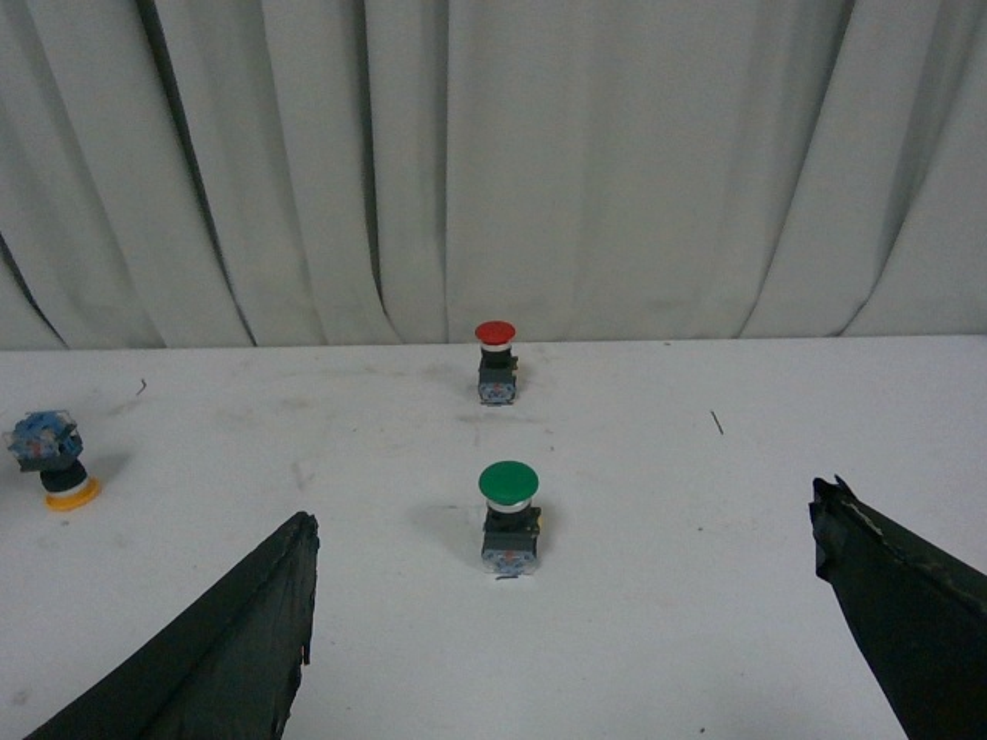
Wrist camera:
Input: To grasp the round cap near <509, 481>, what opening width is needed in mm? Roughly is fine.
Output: Probably around 38 millimeters.
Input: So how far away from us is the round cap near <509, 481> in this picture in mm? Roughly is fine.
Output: Estimated at 396 millimeters.
